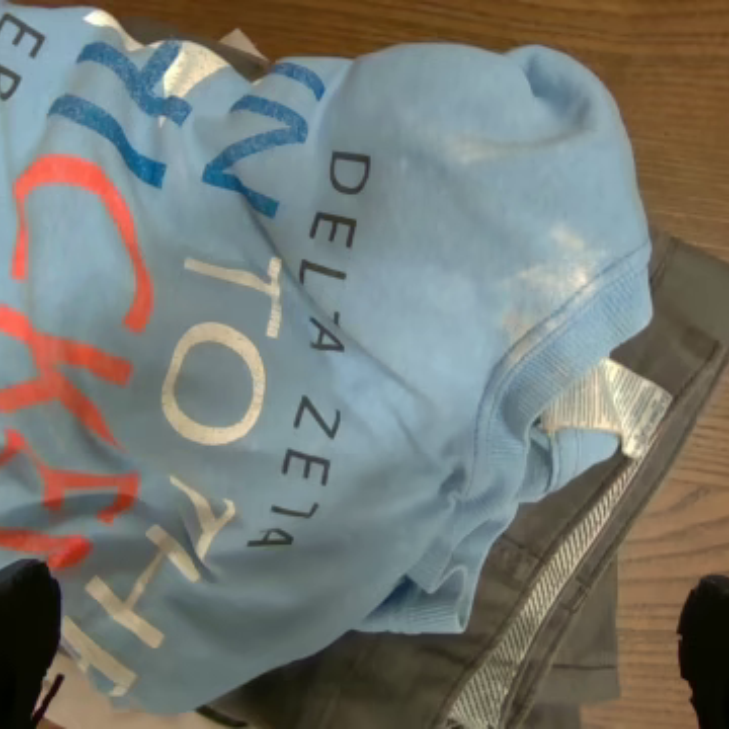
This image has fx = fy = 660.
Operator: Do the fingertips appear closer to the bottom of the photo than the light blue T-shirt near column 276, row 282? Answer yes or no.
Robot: Yes.
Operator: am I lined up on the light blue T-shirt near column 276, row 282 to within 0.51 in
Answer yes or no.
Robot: No.
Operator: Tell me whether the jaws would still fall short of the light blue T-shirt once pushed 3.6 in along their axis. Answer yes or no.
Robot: Yes.
